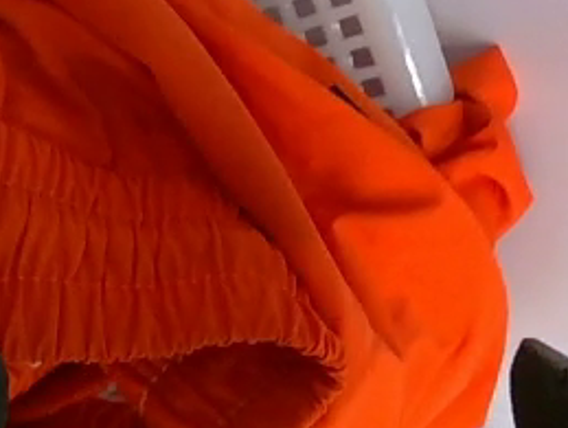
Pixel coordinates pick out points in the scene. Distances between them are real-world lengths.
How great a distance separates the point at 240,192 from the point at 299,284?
0.023 meters

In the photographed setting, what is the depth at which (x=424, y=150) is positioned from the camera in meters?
0.268

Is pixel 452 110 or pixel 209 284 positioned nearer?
pixel 209 284

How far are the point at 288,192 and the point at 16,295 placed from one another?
0.060 metres

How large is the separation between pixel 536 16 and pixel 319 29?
0.224ft

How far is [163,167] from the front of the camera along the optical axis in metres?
0.176

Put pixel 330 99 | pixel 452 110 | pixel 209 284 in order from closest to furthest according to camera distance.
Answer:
pixel 209 284 < pixel 330 99 < pixel 452 110

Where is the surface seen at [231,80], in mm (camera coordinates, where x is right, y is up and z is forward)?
(-14, 34, 222)

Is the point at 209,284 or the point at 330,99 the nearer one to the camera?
the point at 209,284

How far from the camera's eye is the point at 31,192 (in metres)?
0.155

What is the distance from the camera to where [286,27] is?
0.289 meters

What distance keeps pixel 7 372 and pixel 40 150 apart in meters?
0.041

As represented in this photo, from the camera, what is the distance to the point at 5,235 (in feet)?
0.492

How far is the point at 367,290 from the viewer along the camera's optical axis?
0.235 meters

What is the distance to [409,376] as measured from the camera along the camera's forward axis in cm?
24.4

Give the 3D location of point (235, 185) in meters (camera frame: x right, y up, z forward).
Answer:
(-0.010, 0.006, 0.177)

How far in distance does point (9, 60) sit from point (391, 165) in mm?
114

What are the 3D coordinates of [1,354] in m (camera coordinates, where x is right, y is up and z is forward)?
(-0.050, -0.024, 0.147)

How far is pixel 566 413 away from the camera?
0.123 metres

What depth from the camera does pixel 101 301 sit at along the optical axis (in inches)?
6.18

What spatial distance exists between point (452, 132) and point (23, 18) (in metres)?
0.147

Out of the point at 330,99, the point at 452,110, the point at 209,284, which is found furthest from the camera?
the point at 452,110
